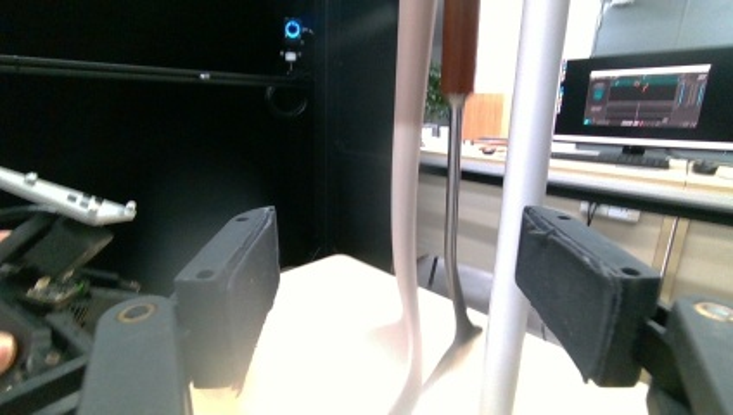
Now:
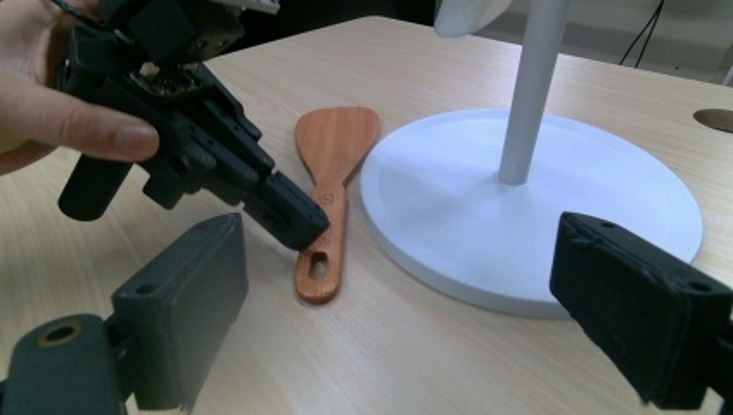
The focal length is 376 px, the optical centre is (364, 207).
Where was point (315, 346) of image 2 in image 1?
out of view
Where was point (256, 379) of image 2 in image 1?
out of view
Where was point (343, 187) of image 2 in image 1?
out of view
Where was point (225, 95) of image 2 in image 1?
moved
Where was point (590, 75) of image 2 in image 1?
[539, 363]
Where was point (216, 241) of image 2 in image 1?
on the gripper
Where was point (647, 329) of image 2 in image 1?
on the gripper
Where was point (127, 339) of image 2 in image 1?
on the gripper
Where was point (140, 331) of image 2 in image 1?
on the gripper
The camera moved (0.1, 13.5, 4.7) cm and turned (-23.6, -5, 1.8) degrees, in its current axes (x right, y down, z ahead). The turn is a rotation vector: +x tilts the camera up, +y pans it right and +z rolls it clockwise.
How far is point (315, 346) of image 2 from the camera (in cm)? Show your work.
In image 1: out of view, so can't triangulate
Estimated depth ≈ 17.3 cm
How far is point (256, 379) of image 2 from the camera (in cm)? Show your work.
In image 1: out of view, so can't triangulate
Estimated depth ≈ 16.2 cm
